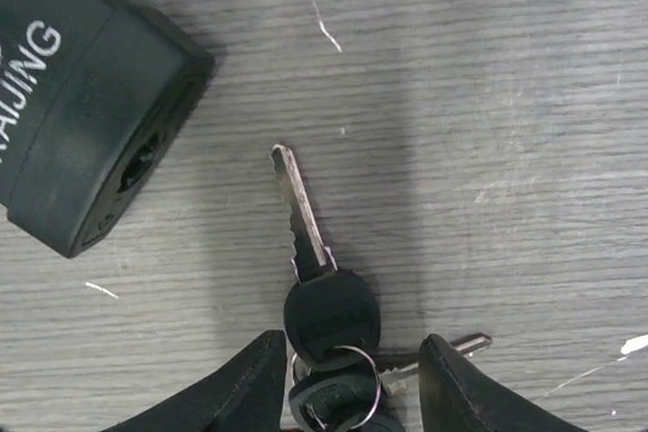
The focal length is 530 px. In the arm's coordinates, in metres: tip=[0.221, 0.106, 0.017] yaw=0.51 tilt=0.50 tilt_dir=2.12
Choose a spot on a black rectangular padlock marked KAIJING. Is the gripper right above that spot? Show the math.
Black rectangular padlock marked KAIJING: at (45, 74)
Going straight down, the gripper lands at: (348, 345)
Offset right in the image ≈ -0.058 m
Offset up in the image ≈ 0.072 m
Image right, in the arm's axes = (cos(yaw), sin(yaw)) = (cos(0.51), sin(0.51)) = (0.873, 0.488)
Image up, in the arm's axes = (-sin(yaw), cos(yaw)) = (-0.488, 0.873)
Move = offset right · image right + offset up · image up = -0.058 · (0.873, 0.488) + 0.072 · (-0.488, 0.873) = (-0.086, 0.035) m
Goal = tip + move = (0.221, 0.106) + (-0.086, 0.035) = (0.135, 0.141) m
Length of the move = √((-0.086)² + 0.035²) = 0.093 m
Lined up (within 0.02 m)? 0.093 ≥ 0.02, so no
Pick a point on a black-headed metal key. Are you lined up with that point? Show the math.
Black-headed metal key: at (332, 308)
Going straight down, the gripper lands at: (348, 345)
Offset right in the image ≈ -0.003 m
Offset up in the image ≈ 0.012 m
Image right, in the arm's axes = (cos(yaw), sin(yaw)) = (cos(0.51), sin(0.51)) = (0.873, 0.488)
Image up, in the arm's axes = (-sin(yaw), cos(yaw)) = (-0.488, 0.873)
Move = offset right · image right + offset up · image up = -0.003 · (0.873, 0.488) + 0.012 · (-0.488, 0.873) = (-0.008, 0.009) m
Goal = tip + move = (0.221, 0.106) + (-0.008, 0.009) = (0.213, 0.115) m
Length of the move = √((-0.008)² + 0.009²) = 0.012 m
Lined up (within 0.02 m)? 0.012 < 0.02, so yes
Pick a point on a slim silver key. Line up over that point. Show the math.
Slim silver key: at (314, 262)
Going straight down, the gripper lands at: (348, 345)
Offset right in the image ≈ -0.009 m
Offset up in the image ≈ 0.023 m
Image right, in the arm's axes = (cos(yaw), sin(yaw)) = (cos(0.51), sin(0.51)) = (0.873, 0.488)
Image up, in the arm's axes = (-sin(yaw), cos(yaw)) = (-0.488, 0.873)
Move = offset right · image right + offset up · image up = -0.009 · (0.873, 0.488) + 0.023 · (-0.488, 0.873) = (-0.019, 0.016) m
Goal = tip + move = (0.221, 0.106) + (-0.019, 0.016) = (0.202, 0.122) m
Length of the move = √((-0.019)² + 0.016²) = 0.025 m
Lined up before the move (within 0.02 m)? 0.025 ≥ 0.02, so no
